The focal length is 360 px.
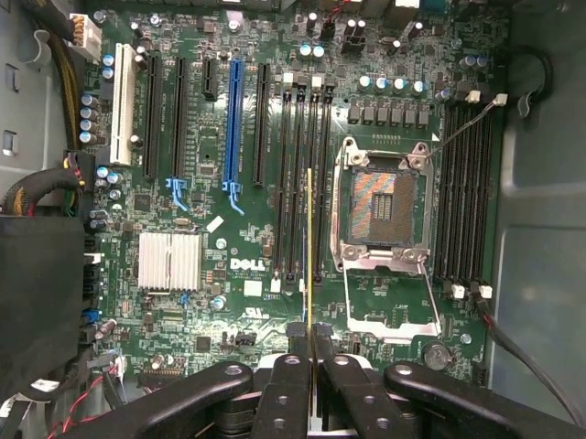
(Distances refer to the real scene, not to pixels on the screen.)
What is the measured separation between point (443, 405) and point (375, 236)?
18.9 cm

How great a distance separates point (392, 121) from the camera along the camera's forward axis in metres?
0.272

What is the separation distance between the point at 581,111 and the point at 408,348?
0.647 ft

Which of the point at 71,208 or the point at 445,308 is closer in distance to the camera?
the point at 71,208

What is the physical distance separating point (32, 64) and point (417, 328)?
29.7 centimetres

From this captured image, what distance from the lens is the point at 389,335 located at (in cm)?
22.8

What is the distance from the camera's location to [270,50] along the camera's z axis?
0.273m

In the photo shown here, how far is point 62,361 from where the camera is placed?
236 mm

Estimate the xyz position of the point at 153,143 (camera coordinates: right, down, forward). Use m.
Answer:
(-0.104, -0.061, 0.269)

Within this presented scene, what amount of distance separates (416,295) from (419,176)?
9.3 centimetres

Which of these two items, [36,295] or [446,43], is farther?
[446,43]

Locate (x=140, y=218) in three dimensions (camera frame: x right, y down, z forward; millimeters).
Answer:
(-116, -5, 275)

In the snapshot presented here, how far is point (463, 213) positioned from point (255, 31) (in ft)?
0.695

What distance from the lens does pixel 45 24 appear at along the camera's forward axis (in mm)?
217

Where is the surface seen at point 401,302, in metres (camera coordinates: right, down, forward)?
(0.086, 0.061, 0.281)

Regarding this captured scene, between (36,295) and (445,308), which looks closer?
(36,295)

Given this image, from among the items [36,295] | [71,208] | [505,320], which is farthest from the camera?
[505,320]

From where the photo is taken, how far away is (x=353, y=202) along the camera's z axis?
0.905 feet

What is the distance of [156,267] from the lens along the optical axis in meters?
0.269

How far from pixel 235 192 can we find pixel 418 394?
0.649 feet

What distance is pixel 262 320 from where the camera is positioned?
0.279 meters

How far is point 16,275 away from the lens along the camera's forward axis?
18.8 cm

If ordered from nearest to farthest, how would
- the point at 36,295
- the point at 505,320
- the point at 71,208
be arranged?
the point at 36,295 → the point at 71,208 → the point at 505,320
